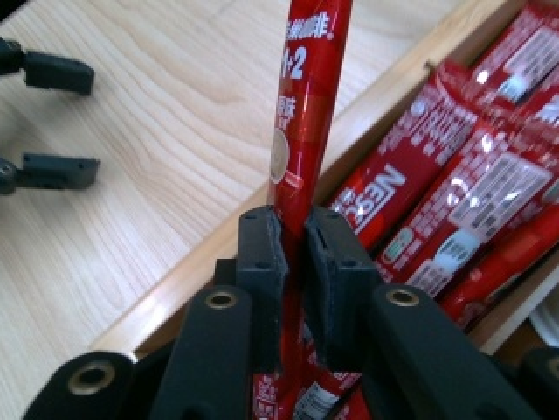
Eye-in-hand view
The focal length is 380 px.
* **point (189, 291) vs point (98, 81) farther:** point (98, 81)
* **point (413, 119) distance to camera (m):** 0.13
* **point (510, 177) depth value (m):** 0.11
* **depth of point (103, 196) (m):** 0.22
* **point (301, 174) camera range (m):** 0.09
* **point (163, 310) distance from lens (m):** 0.12
